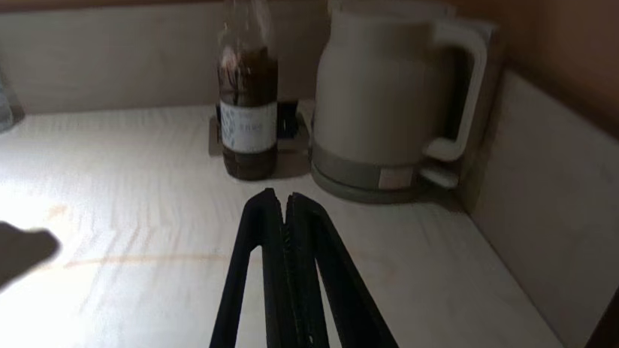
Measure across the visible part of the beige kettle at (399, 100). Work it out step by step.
Physical size ≈ 16.7 cm
Edges: (316, 94), (483, 108)
Apparent size = √((483 - 316)² + (108 - 94)²) = 168 px
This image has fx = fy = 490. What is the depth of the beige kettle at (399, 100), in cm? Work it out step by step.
Distance = focal length × physical size / apparent size = 490 × 16.7 / 168 = 48.7 cm
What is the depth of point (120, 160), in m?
0.63
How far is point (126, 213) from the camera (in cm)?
53.6
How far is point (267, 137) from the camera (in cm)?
55.4
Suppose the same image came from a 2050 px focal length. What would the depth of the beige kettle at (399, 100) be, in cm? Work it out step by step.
Distance = focal length × physical size / apparent size = 2050 × 16.7 / 168 = 203.8 cm
